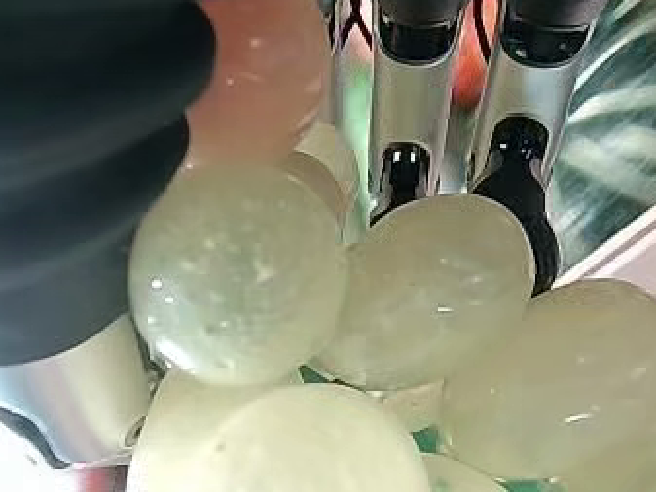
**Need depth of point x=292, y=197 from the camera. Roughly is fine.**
Looking through the camera, point x=292, y=197 is about 3 in away.

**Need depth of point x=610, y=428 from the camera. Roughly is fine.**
Looking through the camera, point x=610, y=428 is about 3 in away.

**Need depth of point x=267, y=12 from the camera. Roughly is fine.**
Looking through the camera, point x=267, y=12 is about 3 in away.

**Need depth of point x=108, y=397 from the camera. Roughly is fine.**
Looking through the camera, point x=108, y=397 is about 3 in away.

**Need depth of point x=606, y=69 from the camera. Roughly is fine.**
Looking through the camera, point x=606, y=69 is about 19 in away.

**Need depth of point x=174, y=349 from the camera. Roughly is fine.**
Looking through the camera, point x=174, y=349 is about 3 in away.

